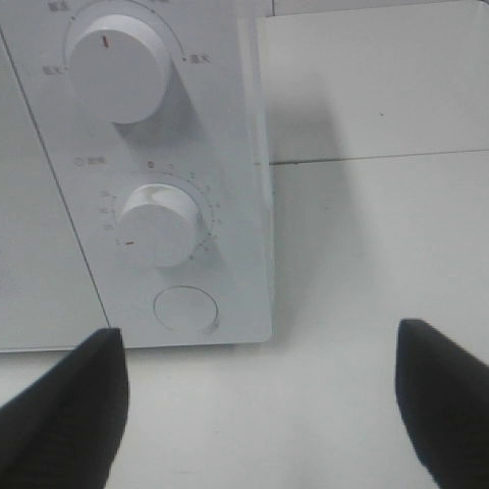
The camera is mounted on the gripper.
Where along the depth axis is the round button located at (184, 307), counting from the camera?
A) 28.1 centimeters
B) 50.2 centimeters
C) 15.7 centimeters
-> A) 28.1 centimeters
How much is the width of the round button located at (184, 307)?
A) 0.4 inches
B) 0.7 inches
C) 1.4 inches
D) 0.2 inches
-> C) 1.4 inches
